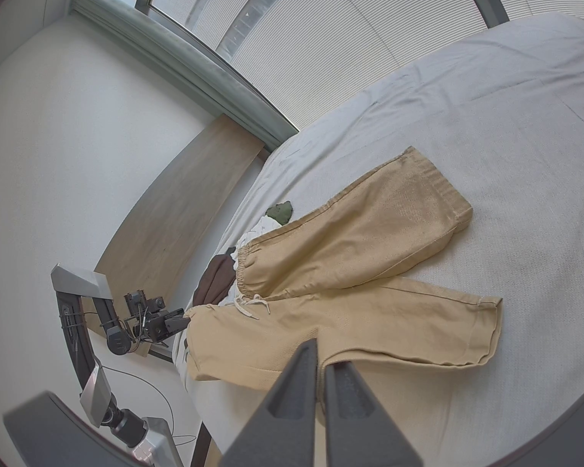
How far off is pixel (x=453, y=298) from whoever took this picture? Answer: 15.5 cm
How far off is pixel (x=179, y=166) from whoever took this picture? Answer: 105.2 cm
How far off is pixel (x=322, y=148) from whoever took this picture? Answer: 69.6 cm
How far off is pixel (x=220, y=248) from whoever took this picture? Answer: 95.7 cm
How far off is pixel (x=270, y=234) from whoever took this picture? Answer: 45.8 cm
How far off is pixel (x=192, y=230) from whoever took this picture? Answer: 102.4 cm
